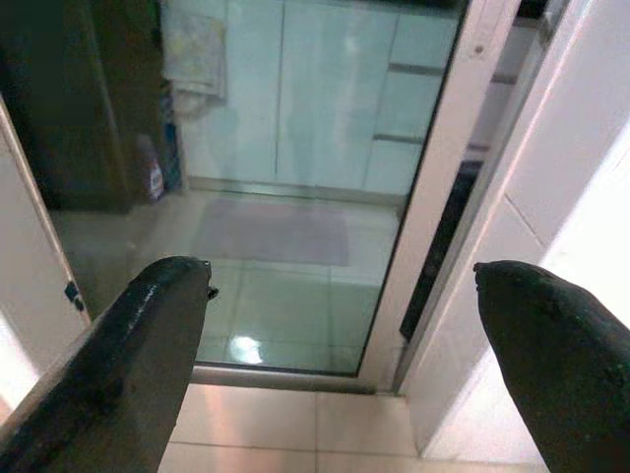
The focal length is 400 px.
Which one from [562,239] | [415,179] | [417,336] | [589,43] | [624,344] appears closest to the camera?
[624,344]

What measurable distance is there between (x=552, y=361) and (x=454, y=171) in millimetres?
478

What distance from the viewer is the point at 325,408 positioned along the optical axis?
76.2 centimetres

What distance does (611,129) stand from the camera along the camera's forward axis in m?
0.312

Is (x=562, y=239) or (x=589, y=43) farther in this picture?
(x=562, y=239)

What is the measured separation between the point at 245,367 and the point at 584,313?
2.686 feet

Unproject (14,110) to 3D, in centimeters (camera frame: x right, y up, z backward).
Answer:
(-39.9, 16.1, -53.3)

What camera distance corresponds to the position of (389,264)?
693 mm

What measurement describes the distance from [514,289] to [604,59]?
338 mm

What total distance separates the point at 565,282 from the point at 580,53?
36.2cm

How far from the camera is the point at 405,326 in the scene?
78.4 centimetres

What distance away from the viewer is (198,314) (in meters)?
0.092

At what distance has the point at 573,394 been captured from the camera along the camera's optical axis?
0.068 meters

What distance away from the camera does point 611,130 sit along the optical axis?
0.312 meters

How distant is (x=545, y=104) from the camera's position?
38.8cm

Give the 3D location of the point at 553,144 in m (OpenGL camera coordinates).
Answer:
(0.227, 0.083, -0.376)

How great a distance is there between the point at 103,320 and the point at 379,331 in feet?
2.462

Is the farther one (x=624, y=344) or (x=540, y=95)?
(x=540, y=95)

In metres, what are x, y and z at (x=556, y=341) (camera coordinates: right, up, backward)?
(0.044, -0.020, -0.071)

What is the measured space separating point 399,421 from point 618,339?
0.765m

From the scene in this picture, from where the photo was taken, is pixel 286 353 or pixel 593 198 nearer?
pixel 593 198

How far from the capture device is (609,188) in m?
0.342

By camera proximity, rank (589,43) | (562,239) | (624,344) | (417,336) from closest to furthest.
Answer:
(624,344) < (589,43) < (562,239) < (417,336)
